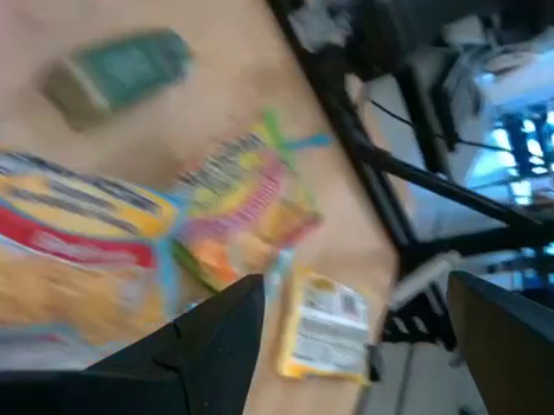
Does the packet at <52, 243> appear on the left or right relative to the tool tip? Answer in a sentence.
With the gripper as reference, the packet at <52, 243> sits to the left.
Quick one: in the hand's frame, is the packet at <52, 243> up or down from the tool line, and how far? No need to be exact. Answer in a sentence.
The up/down offset of the packet at <52, 243> from the tool axis, in the gripper's frame, is 1 inch down.
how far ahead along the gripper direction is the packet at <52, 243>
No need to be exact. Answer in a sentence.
Measured along the approach axis, the fingertips are short of the packet at <52, 243> by 3 inches.
